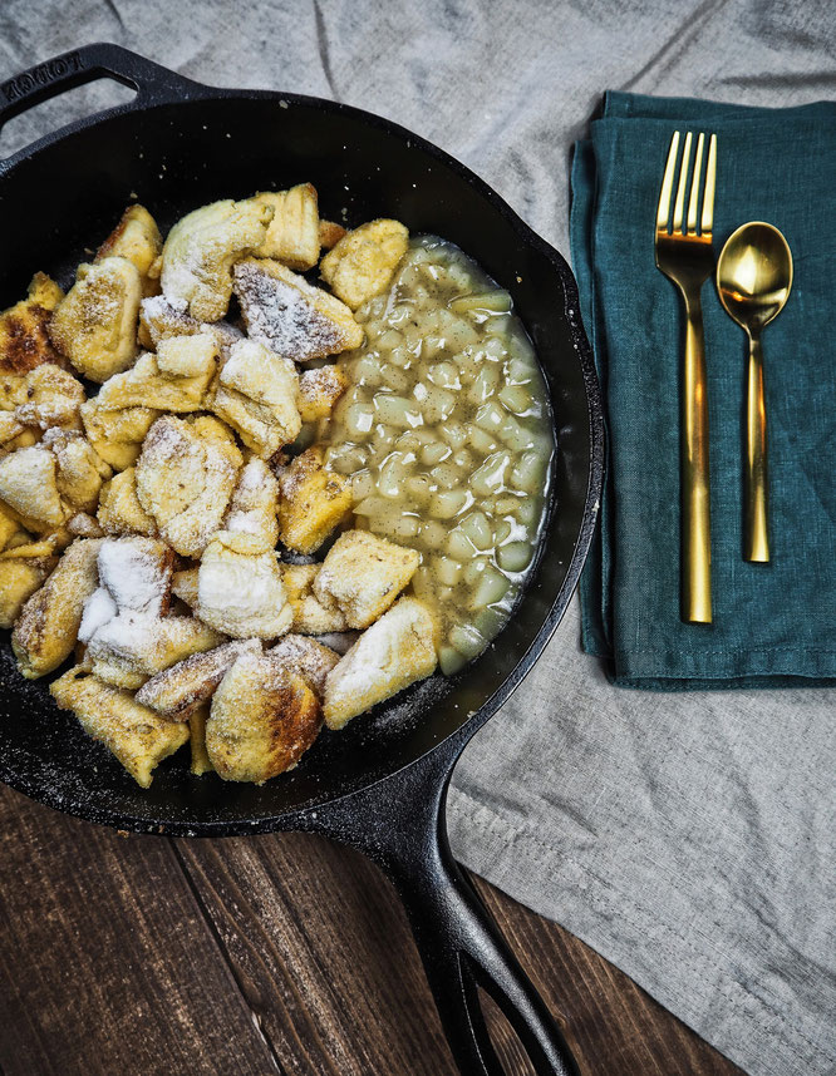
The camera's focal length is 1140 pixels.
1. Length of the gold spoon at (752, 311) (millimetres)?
Approximately 145 millimetres
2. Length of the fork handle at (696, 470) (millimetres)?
Approximately 137 millimetres
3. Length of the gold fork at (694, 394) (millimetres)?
Approximately 204 millimetres
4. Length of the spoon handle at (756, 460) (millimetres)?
Approximately 94 millimetres
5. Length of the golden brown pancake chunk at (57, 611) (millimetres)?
Approximately 60 millimetres
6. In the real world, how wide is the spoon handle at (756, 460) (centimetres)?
Approximately 0.8 centimetres
